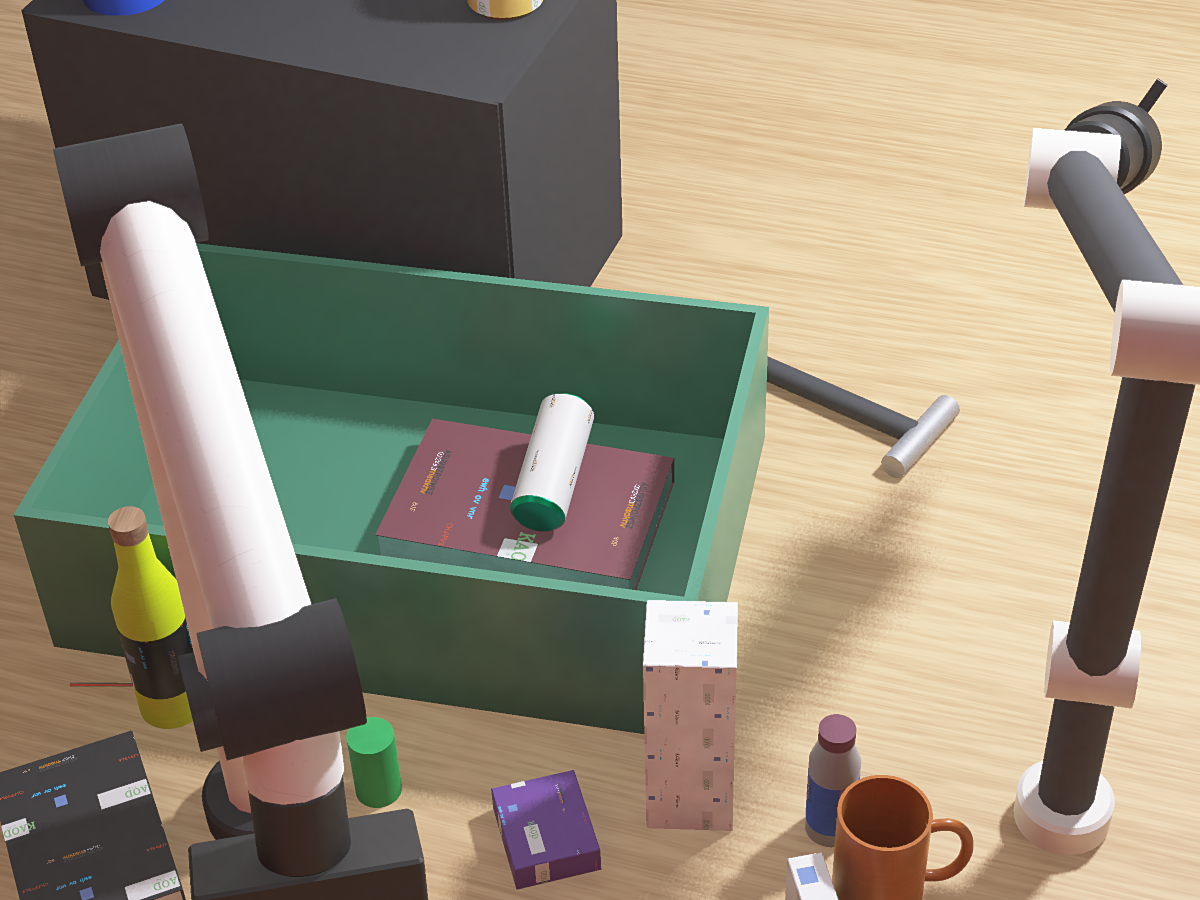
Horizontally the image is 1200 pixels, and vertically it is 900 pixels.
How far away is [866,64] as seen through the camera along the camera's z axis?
260.2cm

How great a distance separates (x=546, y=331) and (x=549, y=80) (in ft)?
0.801

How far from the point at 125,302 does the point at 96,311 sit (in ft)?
3.228

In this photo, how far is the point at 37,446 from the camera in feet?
6.944

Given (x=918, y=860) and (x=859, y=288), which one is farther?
(x=859, y=288)

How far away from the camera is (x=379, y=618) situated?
1786 millimetres

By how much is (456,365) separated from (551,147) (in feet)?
0.786

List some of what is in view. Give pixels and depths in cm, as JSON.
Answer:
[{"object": "book", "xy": [481, 526], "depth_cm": 196.1}, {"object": "cylinder", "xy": [374, 763], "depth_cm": 172.5}]

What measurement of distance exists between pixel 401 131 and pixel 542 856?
2.332 ft

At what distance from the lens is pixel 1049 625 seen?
1897 millimetres

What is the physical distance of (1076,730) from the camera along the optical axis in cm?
162.6

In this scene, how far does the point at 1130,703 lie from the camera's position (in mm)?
1584

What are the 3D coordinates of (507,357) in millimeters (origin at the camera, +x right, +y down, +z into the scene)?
(-93, -93, 2080)

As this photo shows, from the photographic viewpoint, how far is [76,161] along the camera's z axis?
134.3 centimetres

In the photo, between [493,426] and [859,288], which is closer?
[493,426]

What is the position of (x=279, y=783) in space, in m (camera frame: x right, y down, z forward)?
(-0.193, 0.201, 1.247)

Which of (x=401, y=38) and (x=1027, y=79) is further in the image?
(x=1027, y=79)

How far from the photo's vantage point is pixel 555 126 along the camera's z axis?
206.1 centimetres
